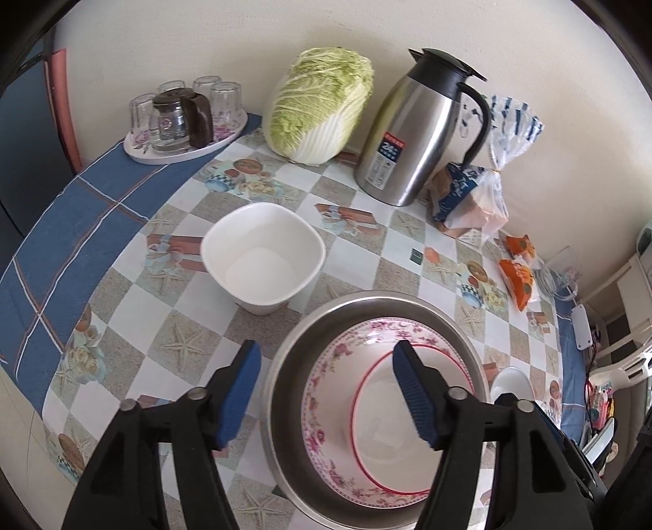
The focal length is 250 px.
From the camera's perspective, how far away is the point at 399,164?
34.1 centimetres

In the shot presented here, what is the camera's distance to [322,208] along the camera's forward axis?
35.9 centimetres

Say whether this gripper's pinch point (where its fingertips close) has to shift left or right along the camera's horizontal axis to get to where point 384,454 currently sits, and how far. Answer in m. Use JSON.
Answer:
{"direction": "right", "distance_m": 0.055}

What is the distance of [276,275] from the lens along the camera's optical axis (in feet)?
0.934

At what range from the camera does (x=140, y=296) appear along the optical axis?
0.750ft

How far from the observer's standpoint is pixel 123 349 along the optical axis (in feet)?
0.641

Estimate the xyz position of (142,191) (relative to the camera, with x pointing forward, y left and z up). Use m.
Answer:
(0.297, 0.288, 0.139)

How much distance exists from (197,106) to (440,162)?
0.451m

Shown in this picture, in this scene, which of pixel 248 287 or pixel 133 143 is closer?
pixel 248 287

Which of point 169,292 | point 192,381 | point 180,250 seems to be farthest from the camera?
point 180,250

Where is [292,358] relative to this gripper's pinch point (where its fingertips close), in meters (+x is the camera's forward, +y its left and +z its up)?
(0.057, 0.025, -0.026)

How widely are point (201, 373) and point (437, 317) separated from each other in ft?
0.812

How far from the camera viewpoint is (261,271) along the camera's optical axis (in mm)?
282

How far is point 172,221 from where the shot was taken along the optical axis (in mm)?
286

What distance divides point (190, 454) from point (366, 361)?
7.89 inches

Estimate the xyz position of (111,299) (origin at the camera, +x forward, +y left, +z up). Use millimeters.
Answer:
(214, 251, -22)

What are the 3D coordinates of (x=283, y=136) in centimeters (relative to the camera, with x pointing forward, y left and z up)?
(33.3, 6.3, 21.9)

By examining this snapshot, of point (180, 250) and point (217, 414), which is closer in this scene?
point (217, 414)

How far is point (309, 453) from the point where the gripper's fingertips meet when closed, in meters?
0.094

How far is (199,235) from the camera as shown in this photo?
28.6cm

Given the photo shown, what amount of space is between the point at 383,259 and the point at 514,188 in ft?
1.264

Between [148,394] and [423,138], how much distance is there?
1.534 feet

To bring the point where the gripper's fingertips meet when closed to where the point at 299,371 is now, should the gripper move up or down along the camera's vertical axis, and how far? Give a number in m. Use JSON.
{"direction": "down", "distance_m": 0.036}

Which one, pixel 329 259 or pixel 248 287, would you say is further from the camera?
pixel 329 259

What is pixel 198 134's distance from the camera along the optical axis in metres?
0.333

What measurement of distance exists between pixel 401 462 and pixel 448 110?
439mm

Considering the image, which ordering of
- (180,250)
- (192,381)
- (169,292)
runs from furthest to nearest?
(180,250)
(169,292)
(192,381)
